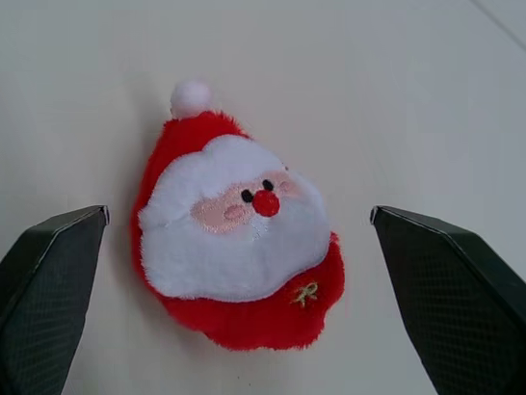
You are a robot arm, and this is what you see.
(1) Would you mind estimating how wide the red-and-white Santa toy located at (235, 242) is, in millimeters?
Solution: It's about 79 mm across.
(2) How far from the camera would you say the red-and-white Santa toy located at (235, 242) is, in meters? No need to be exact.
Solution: 0.11 m from the camera.
